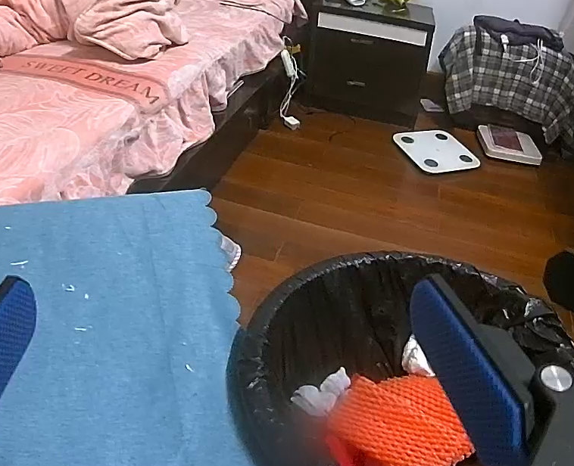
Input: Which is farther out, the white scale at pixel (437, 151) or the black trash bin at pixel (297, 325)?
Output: It's the white scale.
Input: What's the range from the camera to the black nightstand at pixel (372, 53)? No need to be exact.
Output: It's roughly 179 cm from the lens.
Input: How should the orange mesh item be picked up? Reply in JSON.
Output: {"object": "orange mesh item", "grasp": "pinch a raised fold from above", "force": "gentle", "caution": "avoid snagging the black bin liner"}
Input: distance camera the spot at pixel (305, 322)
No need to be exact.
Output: The spot at pixel (305, 322) sits about 48 cm away.
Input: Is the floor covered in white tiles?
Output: No, the floor is brown wood.
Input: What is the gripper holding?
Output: The gripper doesn't appear to be holding anything.
